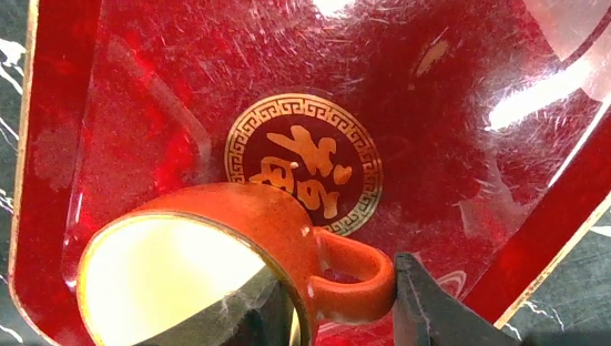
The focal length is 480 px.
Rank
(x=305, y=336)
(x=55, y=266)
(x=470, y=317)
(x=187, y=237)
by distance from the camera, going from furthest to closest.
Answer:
1. (x=55, y=266)
2. (x=187, y=237)
3. (x=305, y=336)
4. (x=470, y=317)

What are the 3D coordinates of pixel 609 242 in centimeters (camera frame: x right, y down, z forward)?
(10.3, 2.3, 14.9)

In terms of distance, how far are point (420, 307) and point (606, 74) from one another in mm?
89

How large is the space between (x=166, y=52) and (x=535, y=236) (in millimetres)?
131

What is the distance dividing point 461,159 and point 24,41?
0.15 meters

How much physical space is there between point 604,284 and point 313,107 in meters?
0.12

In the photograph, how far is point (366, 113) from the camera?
0.494ft

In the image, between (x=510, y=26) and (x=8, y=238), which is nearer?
(x=510, y=26)

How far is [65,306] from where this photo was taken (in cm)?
21.7

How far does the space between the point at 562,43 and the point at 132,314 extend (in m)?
0.14

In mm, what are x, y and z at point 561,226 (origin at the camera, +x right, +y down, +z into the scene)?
(77, 16, 135)

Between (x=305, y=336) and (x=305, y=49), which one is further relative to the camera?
(x=305, y=49)

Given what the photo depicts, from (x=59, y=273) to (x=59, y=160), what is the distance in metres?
0.06

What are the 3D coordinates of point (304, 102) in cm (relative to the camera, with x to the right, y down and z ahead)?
(0.0, -2.2, 15.5)

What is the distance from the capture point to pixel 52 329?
212 millimetres

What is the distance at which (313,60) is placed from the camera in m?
0.15

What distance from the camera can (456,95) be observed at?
5.55 inches

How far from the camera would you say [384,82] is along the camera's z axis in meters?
0.14

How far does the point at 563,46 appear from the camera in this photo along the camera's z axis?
0.13m

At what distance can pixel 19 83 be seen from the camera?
18.4 centimetres

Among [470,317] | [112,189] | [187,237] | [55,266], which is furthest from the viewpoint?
[55,266]

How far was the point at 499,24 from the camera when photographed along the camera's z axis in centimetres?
13.0

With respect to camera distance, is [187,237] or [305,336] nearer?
[305,336]
